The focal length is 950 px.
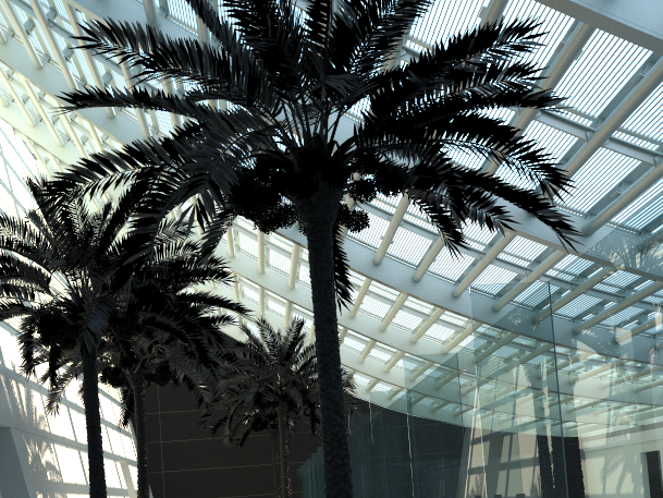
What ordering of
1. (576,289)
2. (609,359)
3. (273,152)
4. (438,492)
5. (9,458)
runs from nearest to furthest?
(609,359) < (576,289) < (438,492) < (273,152) < (9,458)

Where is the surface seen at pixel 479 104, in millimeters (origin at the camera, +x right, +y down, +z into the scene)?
(1276, -1213, 8555)

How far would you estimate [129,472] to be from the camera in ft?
109

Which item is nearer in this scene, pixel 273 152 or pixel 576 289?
pixel 576 289

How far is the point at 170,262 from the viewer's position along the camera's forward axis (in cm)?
1444

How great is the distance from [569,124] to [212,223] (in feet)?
16.1

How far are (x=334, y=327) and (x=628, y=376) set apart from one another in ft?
15.8

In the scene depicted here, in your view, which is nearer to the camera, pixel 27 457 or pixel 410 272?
pixel 27 457

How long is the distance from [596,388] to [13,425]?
15.5m

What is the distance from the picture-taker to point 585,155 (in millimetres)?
13073

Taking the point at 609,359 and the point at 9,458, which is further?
the point at 9,458

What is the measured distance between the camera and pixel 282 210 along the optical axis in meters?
10.2

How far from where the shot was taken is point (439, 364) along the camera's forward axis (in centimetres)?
871

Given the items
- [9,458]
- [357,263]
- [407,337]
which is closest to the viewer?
[9,458]

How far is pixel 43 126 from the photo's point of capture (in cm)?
2820

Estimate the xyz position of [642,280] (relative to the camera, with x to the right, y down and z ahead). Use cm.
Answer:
(148, 15, 457)

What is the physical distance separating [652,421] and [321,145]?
5527mm

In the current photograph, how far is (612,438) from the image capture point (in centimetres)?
495

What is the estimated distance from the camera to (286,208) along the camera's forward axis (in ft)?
33.4

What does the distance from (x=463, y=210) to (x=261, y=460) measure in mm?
32046

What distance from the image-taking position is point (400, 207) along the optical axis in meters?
17.6

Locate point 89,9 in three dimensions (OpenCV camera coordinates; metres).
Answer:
(-3.81, -3.69, 15.97)

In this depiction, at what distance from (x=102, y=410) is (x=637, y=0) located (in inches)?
994
